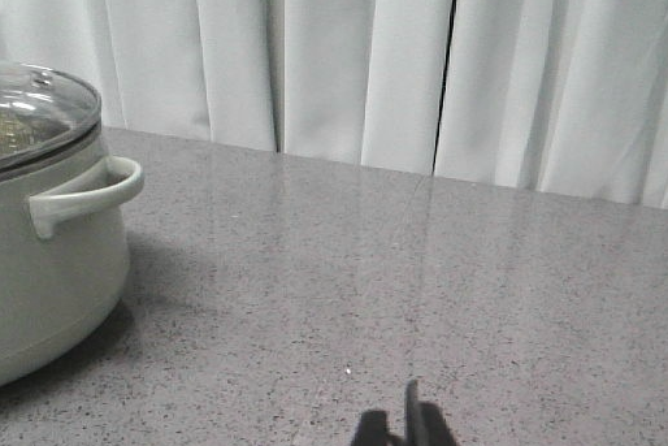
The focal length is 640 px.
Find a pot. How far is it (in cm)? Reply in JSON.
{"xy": [53, 191], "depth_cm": 34.4}
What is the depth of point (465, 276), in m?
0.559
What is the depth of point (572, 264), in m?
0.597
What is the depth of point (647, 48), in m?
0.663
